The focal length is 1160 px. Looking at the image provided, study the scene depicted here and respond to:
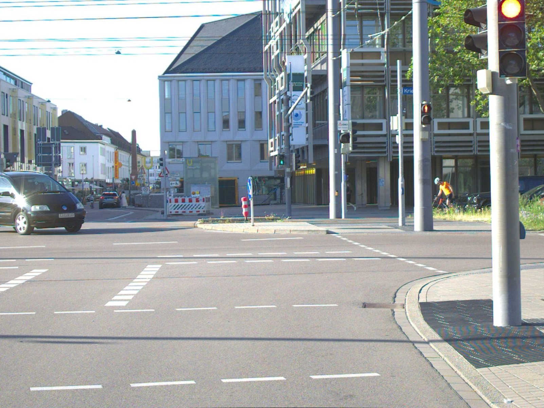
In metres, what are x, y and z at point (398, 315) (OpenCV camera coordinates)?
(1.43, 1.25, 13.15)

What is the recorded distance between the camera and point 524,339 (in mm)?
10888

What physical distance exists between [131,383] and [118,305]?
5.40m

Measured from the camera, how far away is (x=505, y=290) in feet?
50.7

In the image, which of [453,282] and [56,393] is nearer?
[56,393]

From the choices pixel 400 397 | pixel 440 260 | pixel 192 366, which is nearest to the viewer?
pixel 400 397

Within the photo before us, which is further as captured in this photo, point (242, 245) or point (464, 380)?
point (242, 245)

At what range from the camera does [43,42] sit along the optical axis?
112 ft

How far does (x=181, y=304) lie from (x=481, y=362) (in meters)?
5.35

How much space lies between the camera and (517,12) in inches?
2260

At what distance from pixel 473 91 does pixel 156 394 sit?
61301 mm

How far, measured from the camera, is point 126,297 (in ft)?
49.2

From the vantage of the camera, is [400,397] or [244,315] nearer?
[400,397]

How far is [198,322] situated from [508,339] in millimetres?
3351

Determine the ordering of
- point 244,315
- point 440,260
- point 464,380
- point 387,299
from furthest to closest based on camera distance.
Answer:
1. point 440,260
2. point 387,299
3. point 244,315
4. point 464,380

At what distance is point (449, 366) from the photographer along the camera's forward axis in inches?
377

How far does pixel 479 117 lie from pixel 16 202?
3982 cm

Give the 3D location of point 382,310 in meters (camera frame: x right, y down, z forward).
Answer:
(1.28, 1.23, 13.47)

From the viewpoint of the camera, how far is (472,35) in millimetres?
57677

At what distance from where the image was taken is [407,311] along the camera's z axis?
44.6ft

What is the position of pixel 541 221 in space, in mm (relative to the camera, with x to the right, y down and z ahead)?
(7082, 470, 30622)

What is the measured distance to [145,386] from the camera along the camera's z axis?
8.67 meters

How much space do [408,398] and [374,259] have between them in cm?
1361
